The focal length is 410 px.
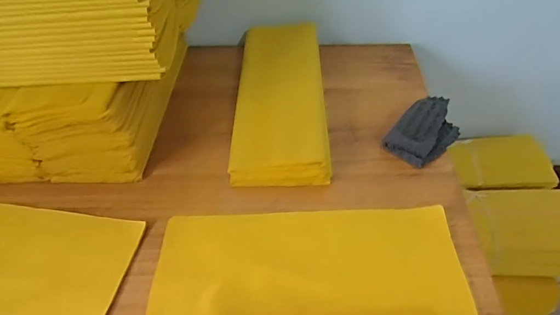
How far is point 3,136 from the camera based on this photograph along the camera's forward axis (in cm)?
46.8

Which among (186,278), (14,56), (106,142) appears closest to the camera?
(186,278)

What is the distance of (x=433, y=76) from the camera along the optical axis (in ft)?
3.958

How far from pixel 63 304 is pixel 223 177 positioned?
0.734 ft

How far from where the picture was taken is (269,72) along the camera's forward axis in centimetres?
58.8

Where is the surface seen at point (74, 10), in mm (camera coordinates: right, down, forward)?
(-290, -207, 574)

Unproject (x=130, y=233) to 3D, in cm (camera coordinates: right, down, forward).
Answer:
(-17.1, 8.7, 46.6)

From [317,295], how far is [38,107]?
36.4 centimetres

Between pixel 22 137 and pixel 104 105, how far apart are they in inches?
4.39

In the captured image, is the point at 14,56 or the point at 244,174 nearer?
the point at 244,174

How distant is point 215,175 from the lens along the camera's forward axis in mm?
535

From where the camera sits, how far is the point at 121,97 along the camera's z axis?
1.566ft

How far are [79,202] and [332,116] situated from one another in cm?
36.0

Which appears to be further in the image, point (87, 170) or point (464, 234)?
point (87, 170)

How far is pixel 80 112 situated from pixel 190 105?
0.201 m

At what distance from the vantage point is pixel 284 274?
41.7 centimetres

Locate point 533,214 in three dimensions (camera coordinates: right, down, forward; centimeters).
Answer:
(43.3, 9.8, 69.6)

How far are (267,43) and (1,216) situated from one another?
0.431 m

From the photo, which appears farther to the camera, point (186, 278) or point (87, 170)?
point (87, 170)

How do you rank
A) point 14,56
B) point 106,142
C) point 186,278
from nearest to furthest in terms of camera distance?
point 186,278 → point 106,142 → point 14,56

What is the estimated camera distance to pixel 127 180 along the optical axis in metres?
0.524

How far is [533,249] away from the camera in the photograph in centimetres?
68.6

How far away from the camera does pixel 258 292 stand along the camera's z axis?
41.0 centimetres
